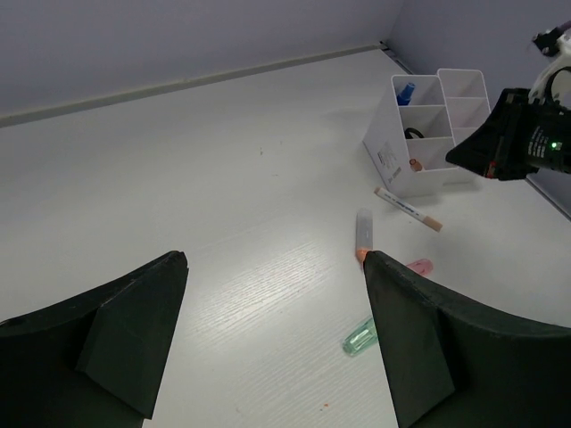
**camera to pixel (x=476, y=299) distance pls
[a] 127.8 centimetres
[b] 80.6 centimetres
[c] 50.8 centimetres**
c

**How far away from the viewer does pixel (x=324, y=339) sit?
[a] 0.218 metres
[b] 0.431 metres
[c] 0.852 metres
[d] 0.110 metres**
b

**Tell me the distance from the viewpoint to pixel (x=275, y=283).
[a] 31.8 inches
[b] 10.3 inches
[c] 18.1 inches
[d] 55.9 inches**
c

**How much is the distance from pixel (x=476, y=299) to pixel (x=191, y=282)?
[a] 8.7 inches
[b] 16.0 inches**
b

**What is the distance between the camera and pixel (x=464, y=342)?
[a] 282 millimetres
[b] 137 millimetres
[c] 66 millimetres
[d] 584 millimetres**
c

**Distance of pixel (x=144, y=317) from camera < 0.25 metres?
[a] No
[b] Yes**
b

